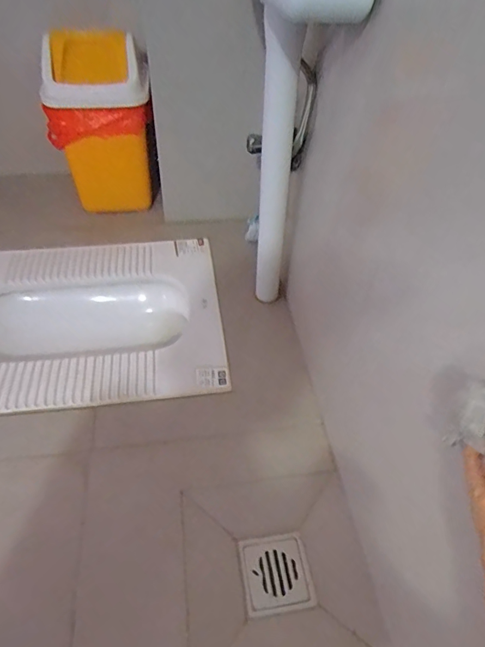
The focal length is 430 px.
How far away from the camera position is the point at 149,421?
0.735 metres

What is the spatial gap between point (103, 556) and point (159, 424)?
0.684 feet

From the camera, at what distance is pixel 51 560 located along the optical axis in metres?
0.600

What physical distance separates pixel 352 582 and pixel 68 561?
393 mm

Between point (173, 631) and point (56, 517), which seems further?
point (56, 517)

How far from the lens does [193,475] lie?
68.2cm

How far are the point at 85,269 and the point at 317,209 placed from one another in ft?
1.887

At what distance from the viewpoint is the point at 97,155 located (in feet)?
3.416

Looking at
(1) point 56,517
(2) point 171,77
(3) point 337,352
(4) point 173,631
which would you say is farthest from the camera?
(2) point 171,77

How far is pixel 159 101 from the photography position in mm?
949

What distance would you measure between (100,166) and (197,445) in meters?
0.741

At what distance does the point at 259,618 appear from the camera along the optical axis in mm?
567

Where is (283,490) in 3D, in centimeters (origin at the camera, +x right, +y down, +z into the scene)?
(6.4, 26.3, 68.3)

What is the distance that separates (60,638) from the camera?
1.798ft

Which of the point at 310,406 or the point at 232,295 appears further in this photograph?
the point at 232,295

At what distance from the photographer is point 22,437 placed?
0.698 metres

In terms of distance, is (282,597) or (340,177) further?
(340,177)

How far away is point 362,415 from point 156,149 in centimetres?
75.4

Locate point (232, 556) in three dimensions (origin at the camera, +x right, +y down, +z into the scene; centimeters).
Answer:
(-1.4, 33.3, 61.6)

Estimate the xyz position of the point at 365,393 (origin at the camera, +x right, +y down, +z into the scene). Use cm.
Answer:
(22.9, 13.0, 80.0)

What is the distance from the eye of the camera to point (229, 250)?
1.077m

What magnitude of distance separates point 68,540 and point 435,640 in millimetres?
496

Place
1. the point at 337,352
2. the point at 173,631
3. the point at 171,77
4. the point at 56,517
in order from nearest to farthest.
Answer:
the point at 173,631 < the point at 56,517 < the point at 337,352 < the point at 171,77
